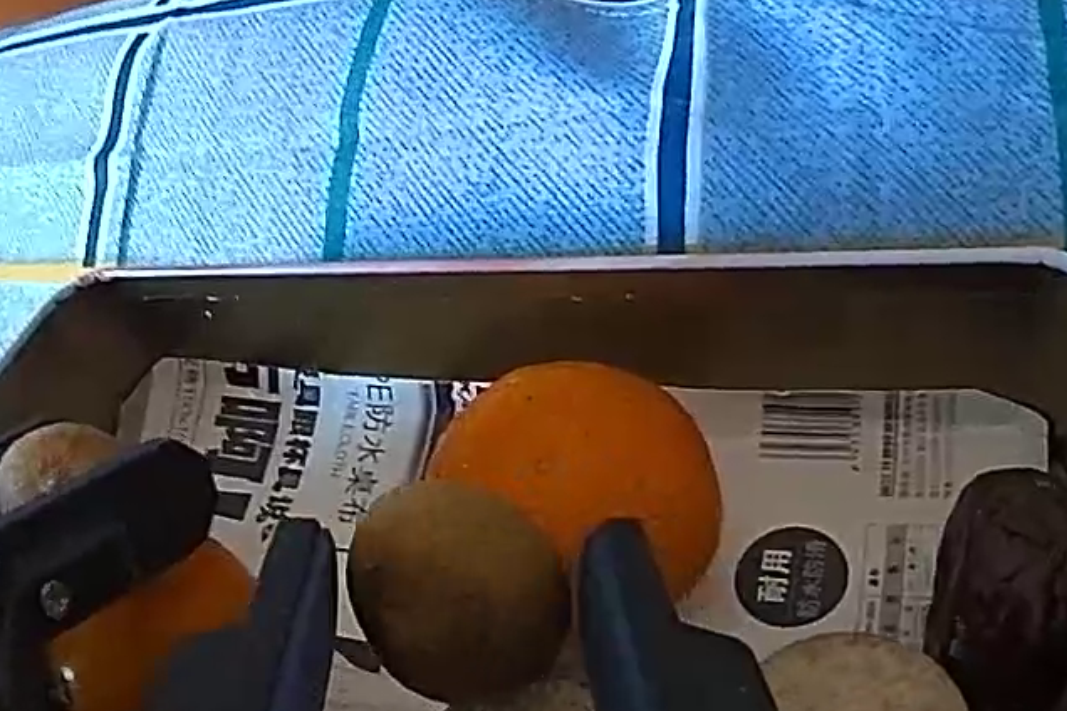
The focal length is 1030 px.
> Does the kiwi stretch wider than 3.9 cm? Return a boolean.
false
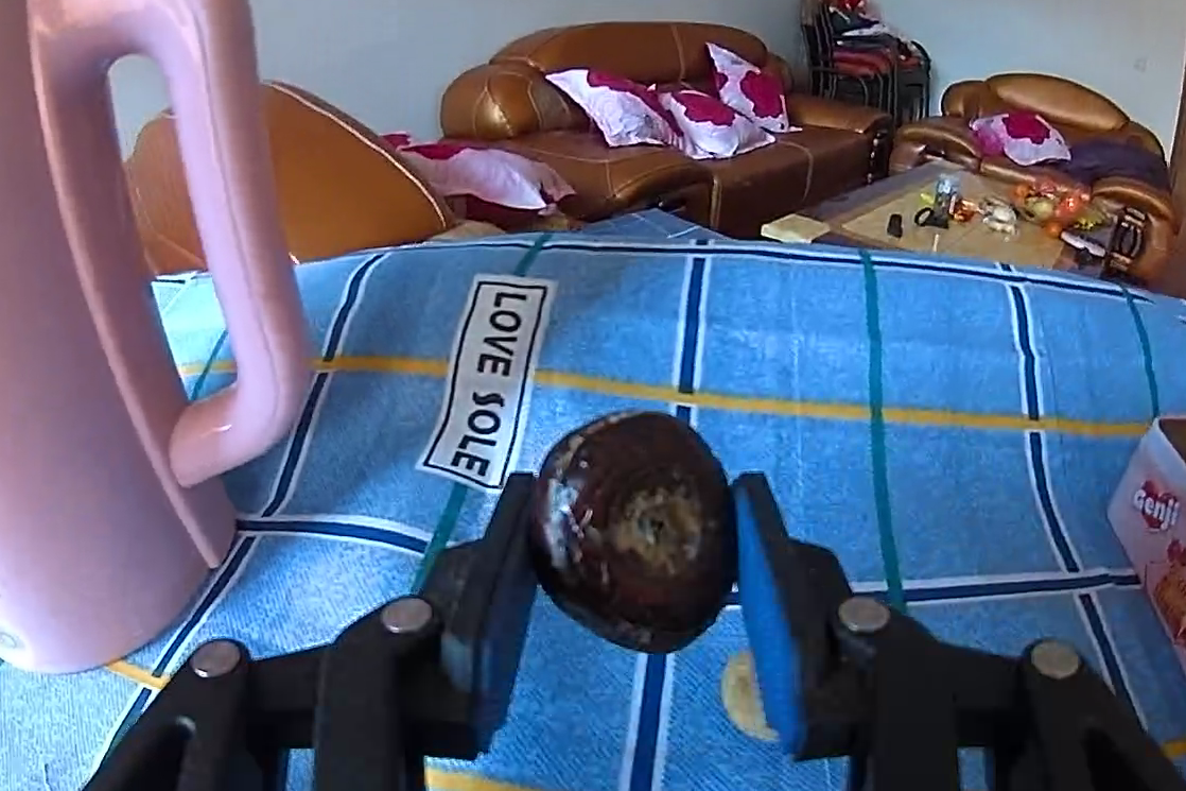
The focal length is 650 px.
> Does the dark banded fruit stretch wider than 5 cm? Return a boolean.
false
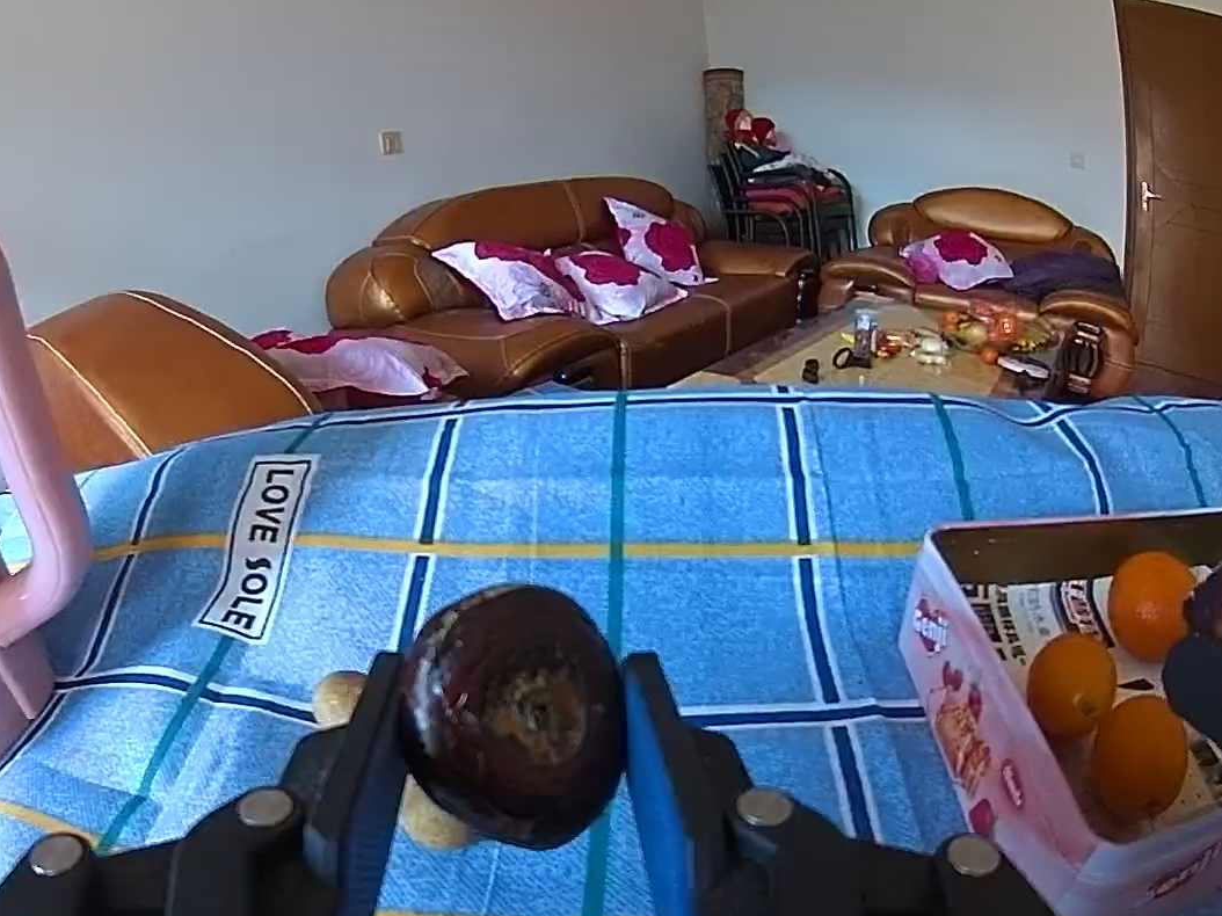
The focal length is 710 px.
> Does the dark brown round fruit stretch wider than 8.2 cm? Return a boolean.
false
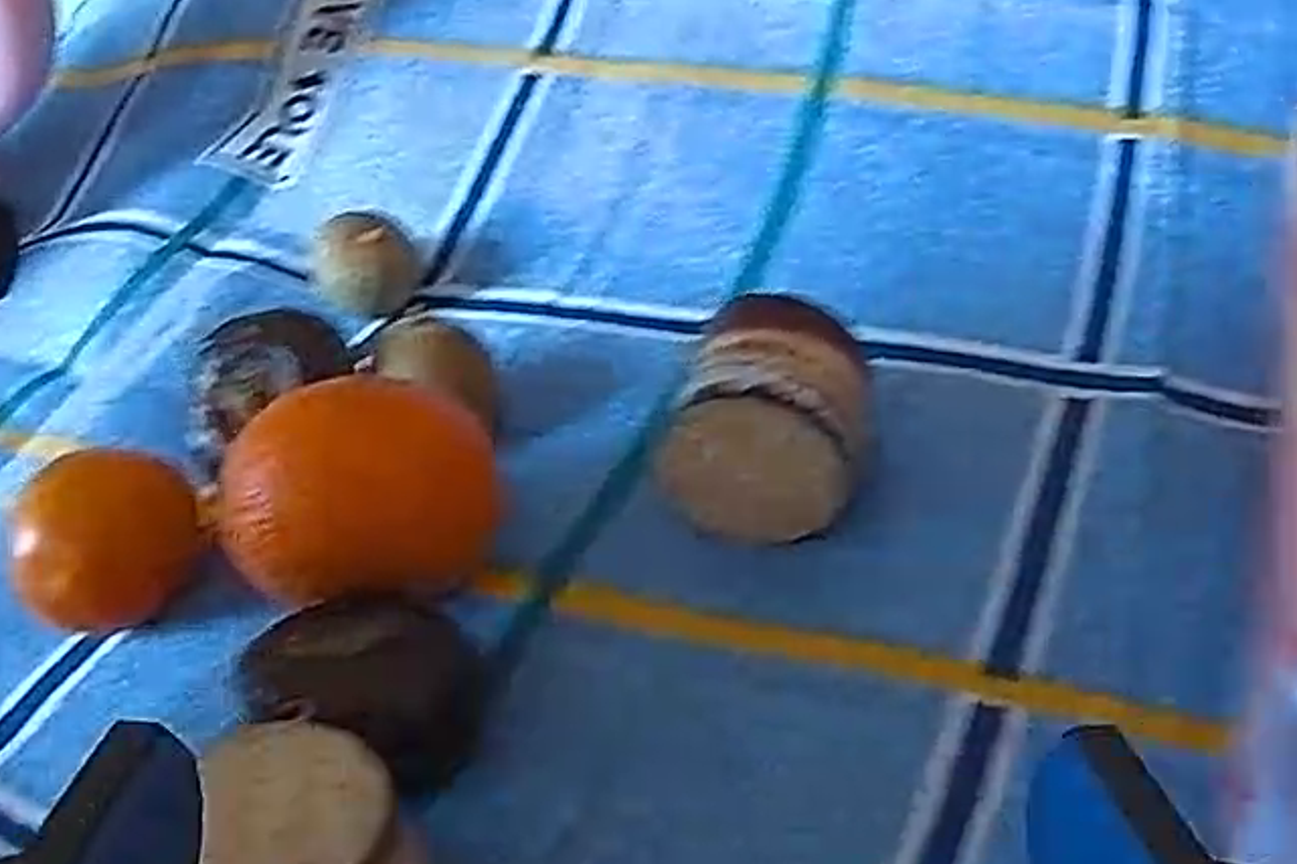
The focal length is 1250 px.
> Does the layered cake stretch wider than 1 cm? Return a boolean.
true
